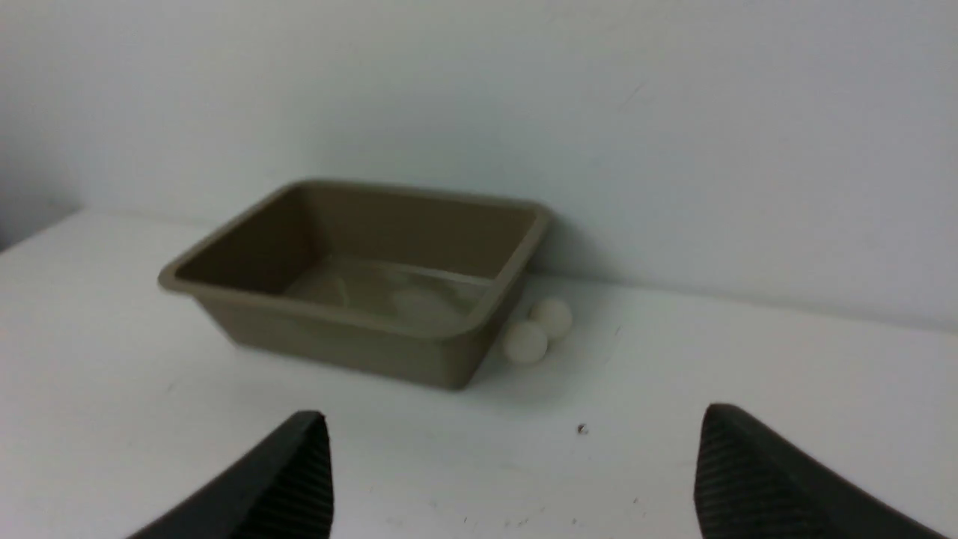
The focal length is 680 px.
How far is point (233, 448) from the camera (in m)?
0.55
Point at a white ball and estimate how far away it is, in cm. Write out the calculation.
Location: (550, 313)
Edge pixels: (538, 301), (568, 332)
Size in the image = √((568 − 538)² + (332 − 301)²) = 43 px
Real size ≈ 3.8 cm
Distance from the camera = focal length × real size ÷ size in the image = 680 × 3.8 ÷ 43 = 60.1 cm
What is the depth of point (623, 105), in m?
0.58
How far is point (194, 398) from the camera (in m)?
0.60
